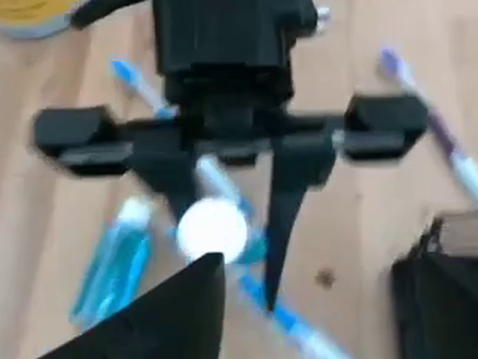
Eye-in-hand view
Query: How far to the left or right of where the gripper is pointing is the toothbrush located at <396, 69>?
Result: Roughly 9.4 centimetres right.
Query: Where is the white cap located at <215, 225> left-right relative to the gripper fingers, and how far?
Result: Should be 3.0 centimetres left.
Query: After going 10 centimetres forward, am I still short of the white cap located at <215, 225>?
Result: No
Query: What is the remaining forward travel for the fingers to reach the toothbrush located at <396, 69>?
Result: Roughly 32.9 centimetres.
